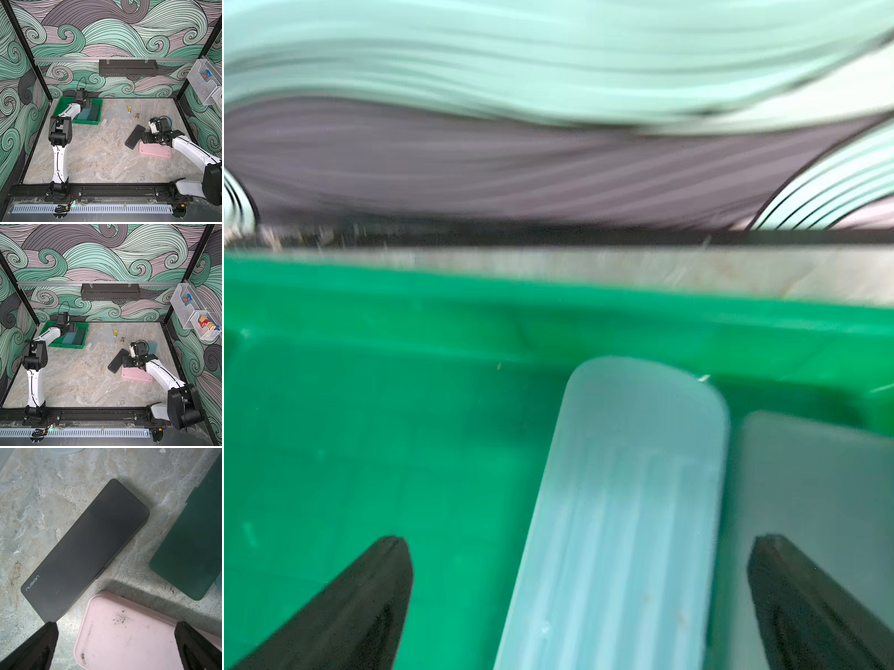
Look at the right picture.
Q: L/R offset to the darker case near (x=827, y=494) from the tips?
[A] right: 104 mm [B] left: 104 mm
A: [A]
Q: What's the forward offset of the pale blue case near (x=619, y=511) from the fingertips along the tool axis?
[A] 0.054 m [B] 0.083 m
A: [A]
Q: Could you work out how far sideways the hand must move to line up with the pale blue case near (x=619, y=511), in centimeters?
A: Right: 1.7 cm
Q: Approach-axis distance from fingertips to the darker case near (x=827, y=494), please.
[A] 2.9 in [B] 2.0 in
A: [B]
